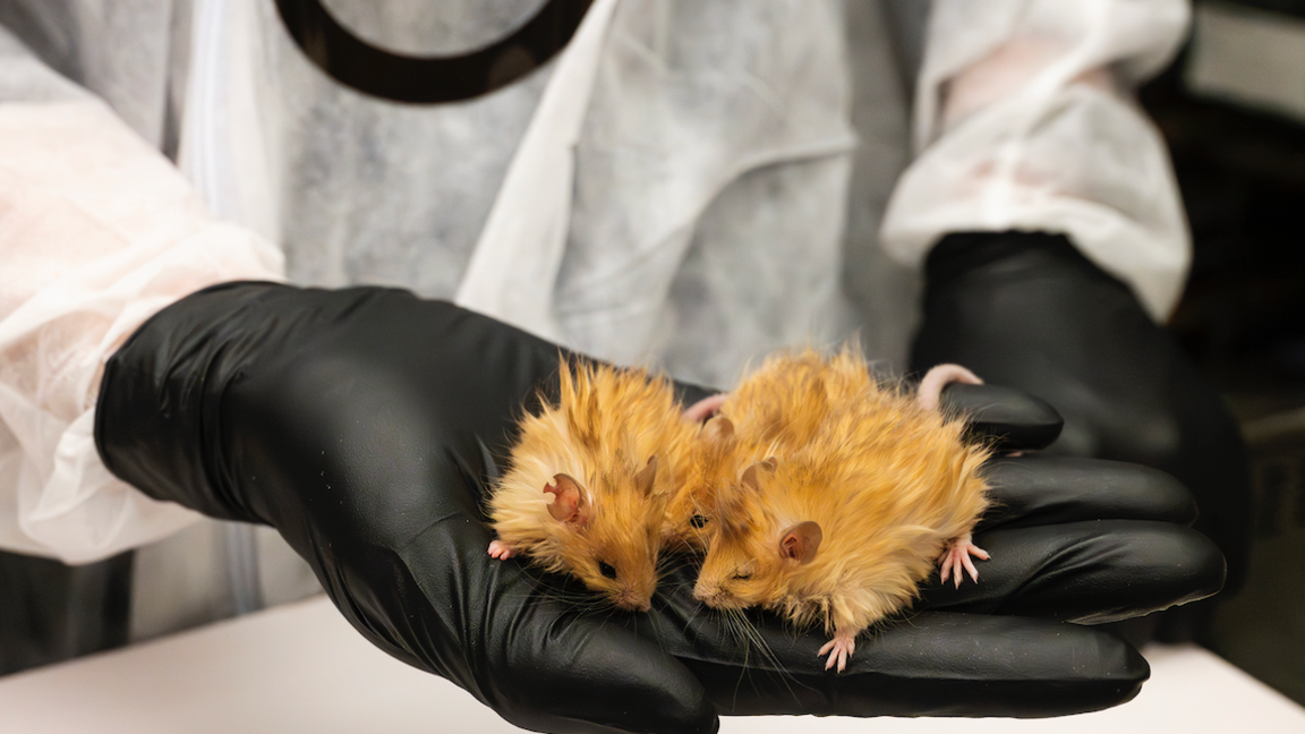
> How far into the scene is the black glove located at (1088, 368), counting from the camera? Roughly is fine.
Approx. 31 cm.
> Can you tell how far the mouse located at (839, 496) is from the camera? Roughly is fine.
Approx. 23 cm.
